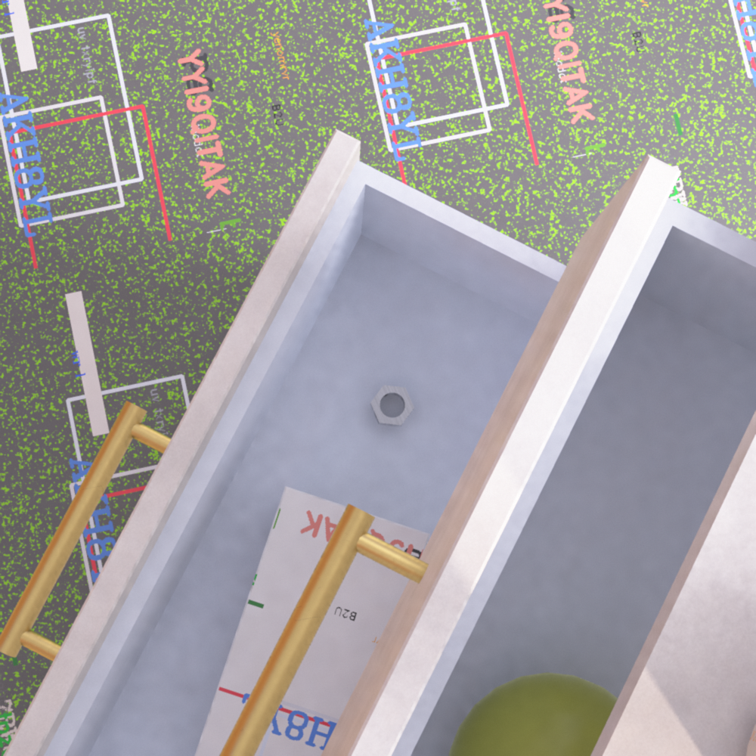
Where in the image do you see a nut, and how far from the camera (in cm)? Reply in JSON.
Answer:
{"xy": [395, 391], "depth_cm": 72.3}

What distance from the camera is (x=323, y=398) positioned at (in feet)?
2.40

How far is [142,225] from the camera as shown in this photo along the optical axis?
0.91m

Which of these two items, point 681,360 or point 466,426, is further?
point 466,426

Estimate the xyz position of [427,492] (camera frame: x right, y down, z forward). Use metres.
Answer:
(0.025, 0.058, 0.728)

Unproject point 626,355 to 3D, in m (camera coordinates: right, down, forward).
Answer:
(0.102, -0.009, 0.589)

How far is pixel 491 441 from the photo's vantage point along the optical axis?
20.11 inches

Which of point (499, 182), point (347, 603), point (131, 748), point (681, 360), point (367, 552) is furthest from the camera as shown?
point (499, 182)

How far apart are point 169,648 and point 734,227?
0.45 metres

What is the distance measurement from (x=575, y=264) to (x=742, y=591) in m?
0.16

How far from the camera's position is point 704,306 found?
562 millimetres

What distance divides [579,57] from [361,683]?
0.52 metres

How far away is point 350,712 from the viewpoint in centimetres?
52.5

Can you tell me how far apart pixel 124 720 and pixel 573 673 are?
0.25 meters

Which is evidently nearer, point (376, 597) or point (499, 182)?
point (376, 597)

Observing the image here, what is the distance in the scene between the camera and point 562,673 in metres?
0.57

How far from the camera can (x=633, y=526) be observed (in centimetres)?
58.1

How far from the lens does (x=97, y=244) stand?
90.6cm
